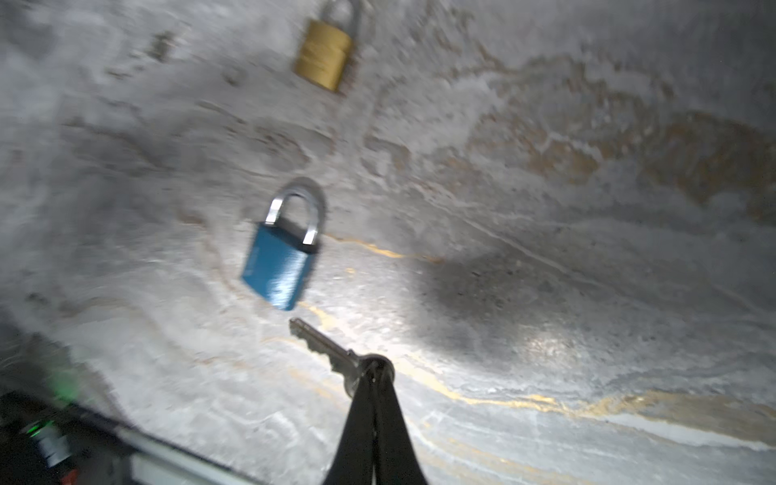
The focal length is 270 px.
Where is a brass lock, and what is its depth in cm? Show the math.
Pixel: (327, 46)
Opposite edges: (307, 32), (351, 47)
Span in the image = √((351 − 307)² + (47 − 32)²) = 46 px
Physical span ≈ 2.3 cm
Distance from the camera = focal length × physical span / span in the image = 270 × 2.3 / 46 = 13.5 cm
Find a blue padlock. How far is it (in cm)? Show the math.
Pixel: (281, 256)
Opposite edges: (257, 230), (316, 252)
Span in the image = √((316 − 257)² + (252 − 230)²) = 63 px
Physical span ≈ 3.5 cm
Distance from the camera = focal length × physical span / span in the image = 270 × 3.5 / 63 = 15.0 cm
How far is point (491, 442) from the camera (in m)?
0.131
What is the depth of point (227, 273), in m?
0.177
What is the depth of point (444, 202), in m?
0.128
